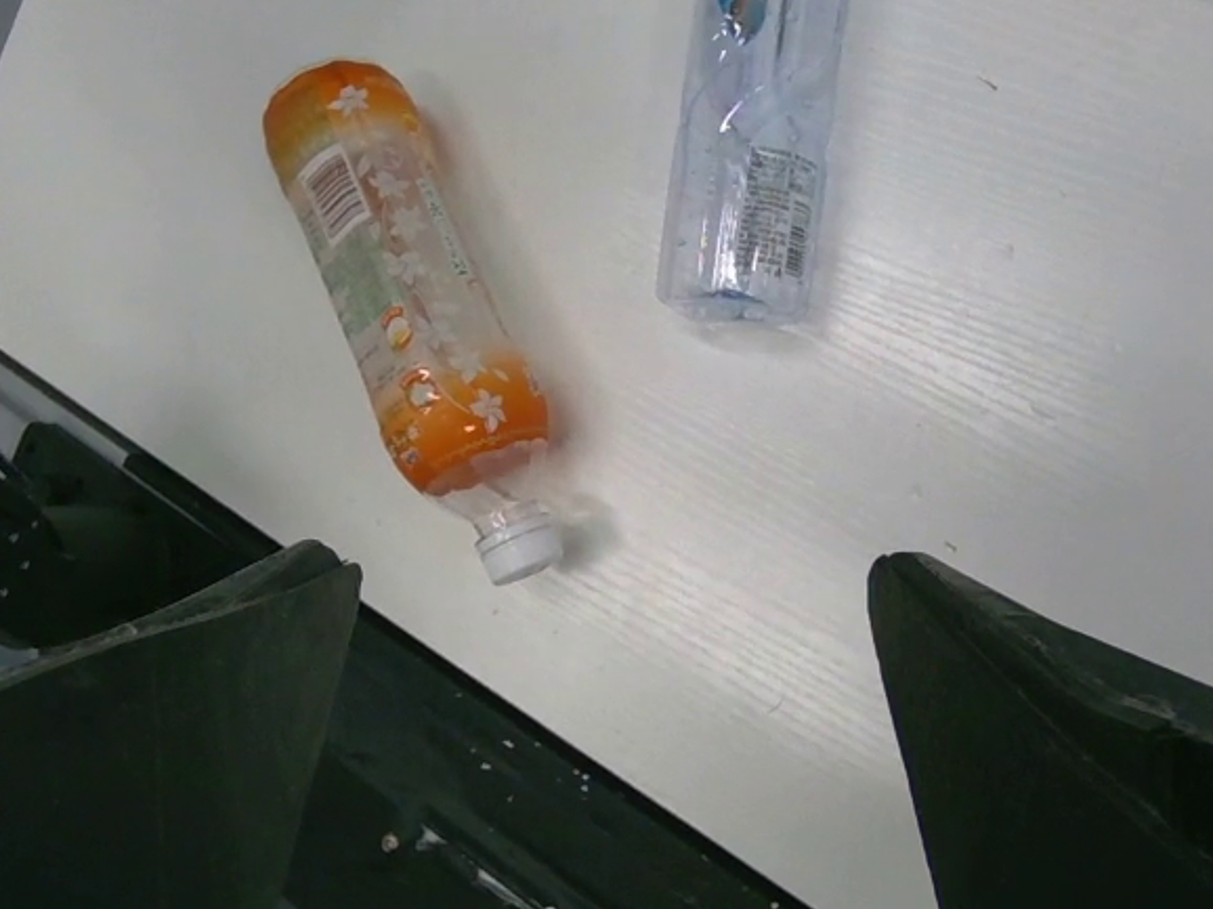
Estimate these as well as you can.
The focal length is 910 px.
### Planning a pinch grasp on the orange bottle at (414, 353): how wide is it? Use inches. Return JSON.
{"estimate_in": 2.3}

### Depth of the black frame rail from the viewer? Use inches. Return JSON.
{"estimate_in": 14.6}

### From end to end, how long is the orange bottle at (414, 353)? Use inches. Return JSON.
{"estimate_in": 8.6}

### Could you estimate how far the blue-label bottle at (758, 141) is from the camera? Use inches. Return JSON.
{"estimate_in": 12.2}

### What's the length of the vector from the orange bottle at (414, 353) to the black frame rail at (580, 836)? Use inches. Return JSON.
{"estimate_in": 8.1}

